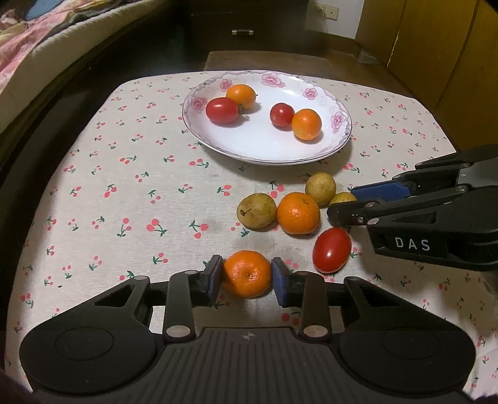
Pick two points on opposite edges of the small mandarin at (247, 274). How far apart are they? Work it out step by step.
Actual size ~ 3.1 cm
Edges: (247, 298), (248, 250)
Size in pixels = sqrt((248 - 247)**2 + (298 - 250)**2) = 48 px
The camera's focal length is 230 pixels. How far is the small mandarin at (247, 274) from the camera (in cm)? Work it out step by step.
Depth = focal length * actual size / size in pixels = 230 * 3.1 / 48 = 14.9 cm
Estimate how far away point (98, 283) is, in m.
0.15
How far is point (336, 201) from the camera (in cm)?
18.4
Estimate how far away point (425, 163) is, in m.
0.15
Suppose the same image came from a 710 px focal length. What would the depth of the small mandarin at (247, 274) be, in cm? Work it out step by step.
Depth = focal length * actual size / size in pixels = 710 * 3.1 / 48 = 45.9 cm
